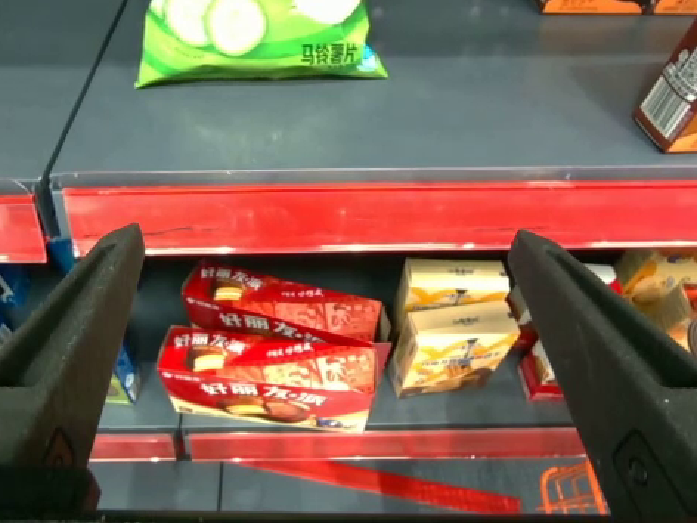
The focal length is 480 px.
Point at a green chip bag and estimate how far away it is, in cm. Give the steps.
Location: (220, 34)
Endpoints: (143, 39), (366, 31)
Size in pixels = sqrt((366 - 143)^2 + (39 - 31)^2) = 223 px
Real size ≈ 14.7 cm
Distance from the camera = focal length * real size / size in pixels = 480 * 14.7 / 223 = 31.6 cm
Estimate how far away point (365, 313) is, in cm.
57.0
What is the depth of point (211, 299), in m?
0.583
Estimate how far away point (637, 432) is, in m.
0.078
